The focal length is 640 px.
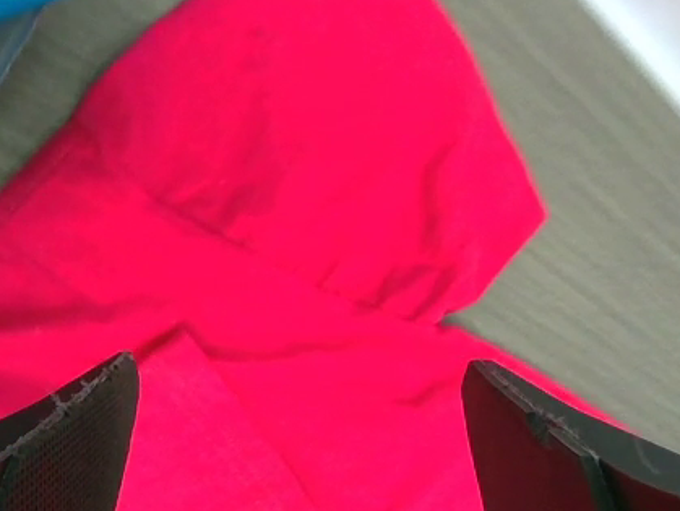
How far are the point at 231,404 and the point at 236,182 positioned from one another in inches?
3.84

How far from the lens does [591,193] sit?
378 mm

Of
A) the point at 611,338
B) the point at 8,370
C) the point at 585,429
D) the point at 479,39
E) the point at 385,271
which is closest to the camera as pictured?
the point at 585,429

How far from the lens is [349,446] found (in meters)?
0.309

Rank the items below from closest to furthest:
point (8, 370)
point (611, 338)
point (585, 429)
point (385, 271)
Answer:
point (585, 429), point (8, 370), point (385, 271), point (611, 338)

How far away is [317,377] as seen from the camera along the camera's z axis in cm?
29.8

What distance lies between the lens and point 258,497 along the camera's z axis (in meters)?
0.285

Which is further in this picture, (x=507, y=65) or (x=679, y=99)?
(x=679, y=99)

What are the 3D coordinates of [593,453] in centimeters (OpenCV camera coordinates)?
(3.5, 2.7, 8.7)

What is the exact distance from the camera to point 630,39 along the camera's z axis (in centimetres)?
38.5

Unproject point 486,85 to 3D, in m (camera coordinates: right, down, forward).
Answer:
(0.075, -0.088, 0.338)

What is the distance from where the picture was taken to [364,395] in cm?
30.9

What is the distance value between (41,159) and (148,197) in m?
0.042

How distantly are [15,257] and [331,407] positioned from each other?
0.506 ft

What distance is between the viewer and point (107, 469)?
121mm

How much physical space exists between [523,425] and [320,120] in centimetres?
21.0

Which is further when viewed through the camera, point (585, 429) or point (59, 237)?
point (59, 237)

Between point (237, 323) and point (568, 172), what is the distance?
211 millimetres

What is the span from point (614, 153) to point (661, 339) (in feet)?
0.418

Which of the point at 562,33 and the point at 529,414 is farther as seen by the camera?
the point at 562,33

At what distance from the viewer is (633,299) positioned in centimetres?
40.0

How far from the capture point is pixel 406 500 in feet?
1.068

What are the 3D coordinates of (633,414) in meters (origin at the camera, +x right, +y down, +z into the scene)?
(0.188, 0.102, 0.406)
